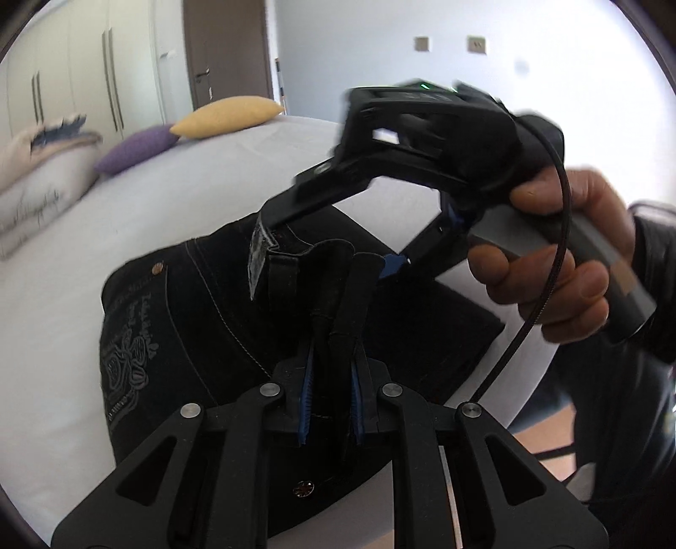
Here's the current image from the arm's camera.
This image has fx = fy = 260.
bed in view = True
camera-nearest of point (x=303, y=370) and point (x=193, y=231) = point (x=303, y=370)
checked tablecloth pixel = No checked tablecloth in view
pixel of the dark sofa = Not in frame
